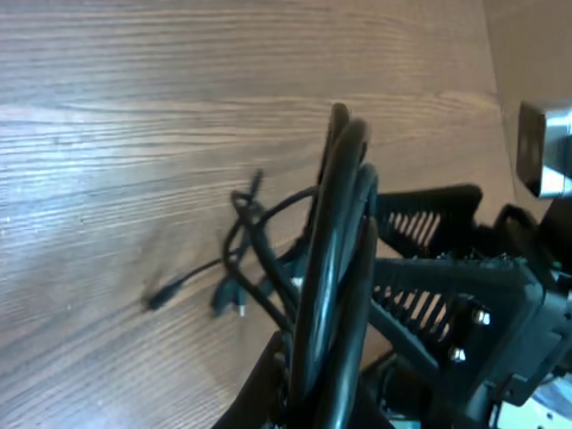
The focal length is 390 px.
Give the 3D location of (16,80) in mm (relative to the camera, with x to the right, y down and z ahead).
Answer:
(-205, -102, 309)

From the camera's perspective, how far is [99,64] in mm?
345

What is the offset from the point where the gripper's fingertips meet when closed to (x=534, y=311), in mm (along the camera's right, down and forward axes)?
(90, 4, 47)

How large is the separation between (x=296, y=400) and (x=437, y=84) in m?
0.722

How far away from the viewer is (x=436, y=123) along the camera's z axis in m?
0.668

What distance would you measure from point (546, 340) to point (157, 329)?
1.017 ft

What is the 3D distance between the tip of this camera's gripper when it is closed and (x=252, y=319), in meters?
0.336

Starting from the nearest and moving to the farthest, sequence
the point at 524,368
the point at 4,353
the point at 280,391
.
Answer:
1. the point at 280,391
2. the point at 524,368
3. the point at 4,353

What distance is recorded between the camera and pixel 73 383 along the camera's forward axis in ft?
1.044

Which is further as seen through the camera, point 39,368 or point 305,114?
point 305,114

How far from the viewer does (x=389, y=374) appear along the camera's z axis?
477 mm

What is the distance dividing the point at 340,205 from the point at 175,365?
1.122 ft

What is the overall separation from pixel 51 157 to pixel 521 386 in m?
0.350

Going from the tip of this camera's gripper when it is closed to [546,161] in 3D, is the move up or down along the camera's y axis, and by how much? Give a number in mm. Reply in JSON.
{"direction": "up", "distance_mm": 57}

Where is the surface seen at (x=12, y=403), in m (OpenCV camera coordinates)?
(-0.199, 0.138, 0.295)

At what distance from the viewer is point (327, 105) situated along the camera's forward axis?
0.507m

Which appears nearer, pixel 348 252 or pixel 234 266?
pixel 348 252

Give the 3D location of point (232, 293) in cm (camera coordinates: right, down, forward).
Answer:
(-5.4, 8.2, 40.8)

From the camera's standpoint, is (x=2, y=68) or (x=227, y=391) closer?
(x=2, y=68)

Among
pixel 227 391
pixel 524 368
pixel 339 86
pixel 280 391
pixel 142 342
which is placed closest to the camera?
pixel 280 391

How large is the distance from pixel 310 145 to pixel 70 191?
0.879 ft

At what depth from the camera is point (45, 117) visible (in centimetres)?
31.9

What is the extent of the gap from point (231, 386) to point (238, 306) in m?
0.081

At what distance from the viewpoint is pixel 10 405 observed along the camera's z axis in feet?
0.966

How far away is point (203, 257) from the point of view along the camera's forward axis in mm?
391

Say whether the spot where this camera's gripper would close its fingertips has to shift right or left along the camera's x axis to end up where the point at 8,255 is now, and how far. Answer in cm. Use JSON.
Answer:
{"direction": "left", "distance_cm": 21.0}

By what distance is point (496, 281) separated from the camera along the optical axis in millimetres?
144
